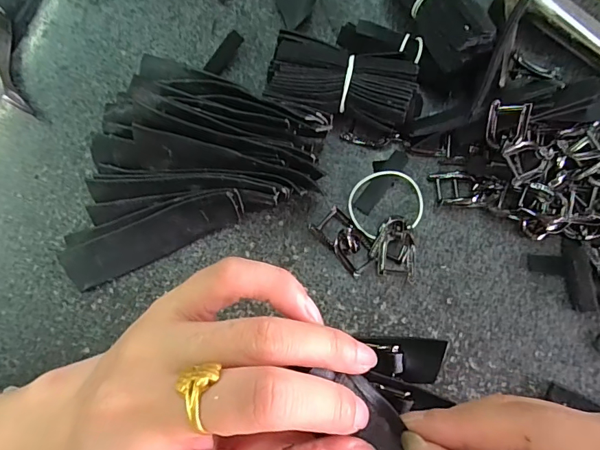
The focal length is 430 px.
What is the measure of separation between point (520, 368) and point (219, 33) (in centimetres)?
29.5

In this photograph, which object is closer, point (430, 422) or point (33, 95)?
point (430, 422)

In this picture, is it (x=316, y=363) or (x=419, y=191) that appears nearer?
(x=316, y=363)

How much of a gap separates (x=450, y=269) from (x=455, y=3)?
0.160m

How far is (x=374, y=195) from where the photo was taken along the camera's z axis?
28.2 cm

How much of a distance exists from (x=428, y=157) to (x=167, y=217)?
6.82 inches

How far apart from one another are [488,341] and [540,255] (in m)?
0.064

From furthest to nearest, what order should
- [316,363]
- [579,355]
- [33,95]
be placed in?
[33,95] → [579,355] → [316,363]

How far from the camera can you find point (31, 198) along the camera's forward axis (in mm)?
287

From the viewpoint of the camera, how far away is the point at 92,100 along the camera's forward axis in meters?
0.297

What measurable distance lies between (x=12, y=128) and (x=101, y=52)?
0.261ft

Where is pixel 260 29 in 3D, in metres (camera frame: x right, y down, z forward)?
(-0.028, -0.137, 0.302)

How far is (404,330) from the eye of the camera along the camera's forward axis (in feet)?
0.879

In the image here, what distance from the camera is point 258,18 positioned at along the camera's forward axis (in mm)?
304

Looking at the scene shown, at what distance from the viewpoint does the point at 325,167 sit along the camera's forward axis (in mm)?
284

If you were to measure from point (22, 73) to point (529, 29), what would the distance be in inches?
13.81

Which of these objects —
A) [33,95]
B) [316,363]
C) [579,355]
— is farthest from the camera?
[33,95]

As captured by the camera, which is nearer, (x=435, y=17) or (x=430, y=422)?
(x=430, y=422)

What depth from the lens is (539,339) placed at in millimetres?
265

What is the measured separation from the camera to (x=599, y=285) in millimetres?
264

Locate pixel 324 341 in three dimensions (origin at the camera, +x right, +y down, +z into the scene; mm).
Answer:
(8, 39, 143)

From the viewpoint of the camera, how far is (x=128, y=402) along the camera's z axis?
12.3 centimetres

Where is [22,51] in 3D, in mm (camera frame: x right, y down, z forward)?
(-196, -123, 304)
